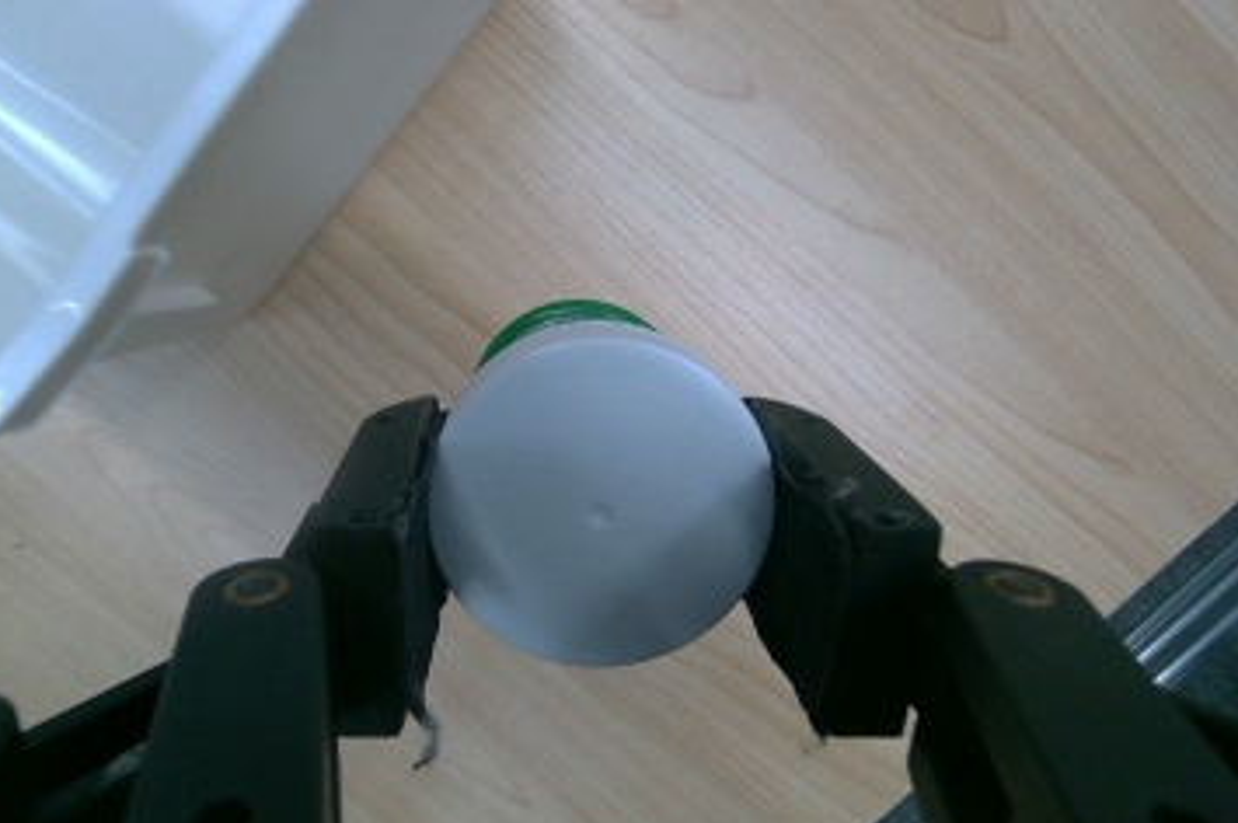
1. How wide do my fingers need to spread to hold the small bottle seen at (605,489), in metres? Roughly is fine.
~0.04 m
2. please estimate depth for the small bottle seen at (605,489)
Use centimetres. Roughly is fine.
~9 cm
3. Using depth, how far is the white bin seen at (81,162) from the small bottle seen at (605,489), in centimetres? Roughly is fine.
~22 cm
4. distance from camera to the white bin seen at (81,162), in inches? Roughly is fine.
~9 in
